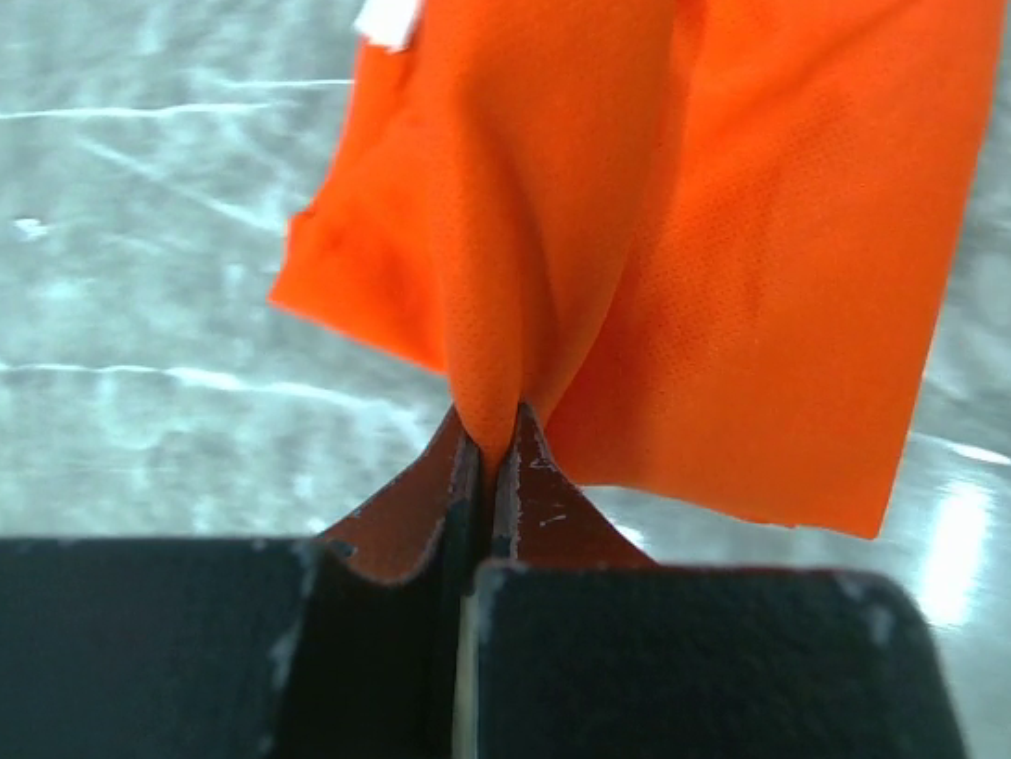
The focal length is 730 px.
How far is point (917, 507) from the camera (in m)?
0.203
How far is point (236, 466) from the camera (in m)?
0.260
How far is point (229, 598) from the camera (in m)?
0.032
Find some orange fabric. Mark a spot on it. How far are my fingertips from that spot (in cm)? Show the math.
Where the fingertips would meet: pixel (501, 421), depth ≈ 14.9 cm
Orange fabric: pixel (700, 190), depth ≈ 19.2 cm
Ahead = object depth - fingertip depth = 19.2 - 14.9 = 4.3 cm
Right of the fingertips ≈ 5.1 cm
Down from the fingertips ≈ -5.6 cm
Total distance = √(ahead² + right² + down²) = √(4.3² + 5.1² + (-5.6)²) = 8.7 cm
